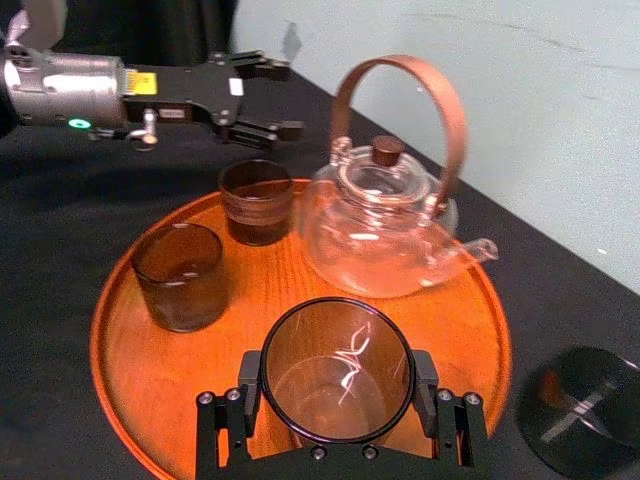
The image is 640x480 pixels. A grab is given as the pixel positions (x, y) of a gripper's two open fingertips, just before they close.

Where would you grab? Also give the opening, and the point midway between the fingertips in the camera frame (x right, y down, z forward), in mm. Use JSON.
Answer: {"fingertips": [[126, 292], [237, 264]], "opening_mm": 87, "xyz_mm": [-110, 25, 314]}

